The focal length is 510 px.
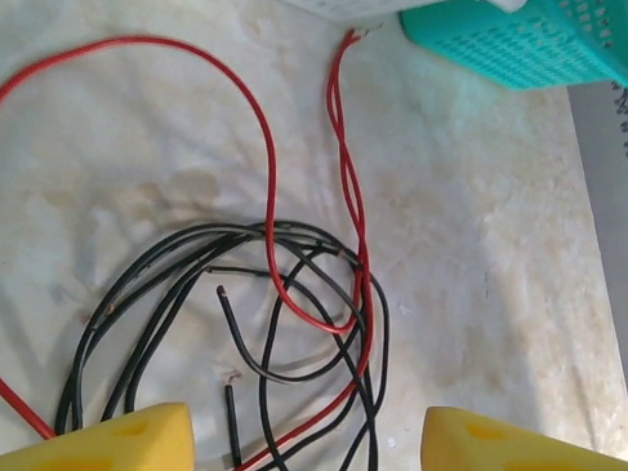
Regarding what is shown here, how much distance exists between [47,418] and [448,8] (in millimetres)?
334

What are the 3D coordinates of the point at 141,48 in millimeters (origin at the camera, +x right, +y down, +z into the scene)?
(-74, -80, 216)

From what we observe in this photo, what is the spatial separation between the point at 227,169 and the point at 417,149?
17.2 cm

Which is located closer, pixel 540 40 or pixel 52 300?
pixel 52 300

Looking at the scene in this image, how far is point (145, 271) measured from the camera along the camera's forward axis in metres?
0.193

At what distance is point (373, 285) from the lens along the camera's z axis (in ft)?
0.981

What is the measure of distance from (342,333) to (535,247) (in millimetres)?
305

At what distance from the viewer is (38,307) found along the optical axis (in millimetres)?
167

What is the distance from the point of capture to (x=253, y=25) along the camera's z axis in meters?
0.267

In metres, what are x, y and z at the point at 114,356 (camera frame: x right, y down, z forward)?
(-0.073, 0.044, 0.182)

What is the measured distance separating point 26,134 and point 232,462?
150mm

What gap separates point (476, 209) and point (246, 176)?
9.18 inches

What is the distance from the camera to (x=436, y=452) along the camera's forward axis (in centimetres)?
8.6

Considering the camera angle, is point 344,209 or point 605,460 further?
point 344,209

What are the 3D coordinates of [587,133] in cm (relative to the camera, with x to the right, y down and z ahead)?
(37.9, -14.1, 70.8)

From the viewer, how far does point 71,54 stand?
191 millimetres

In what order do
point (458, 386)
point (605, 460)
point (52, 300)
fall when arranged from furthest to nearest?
point (458, 386) → point (52, 300) → point (605, 460)

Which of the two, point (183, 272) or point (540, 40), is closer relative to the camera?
point (183, 272)

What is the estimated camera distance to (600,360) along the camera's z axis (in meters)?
0.562

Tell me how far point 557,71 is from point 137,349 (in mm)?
403

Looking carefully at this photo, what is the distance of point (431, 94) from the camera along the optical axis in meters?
0.394

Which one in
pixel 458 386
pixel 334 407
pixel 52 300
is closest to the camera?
pixel 52 300

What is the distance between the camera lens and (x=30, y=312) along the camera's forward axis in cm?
16.5
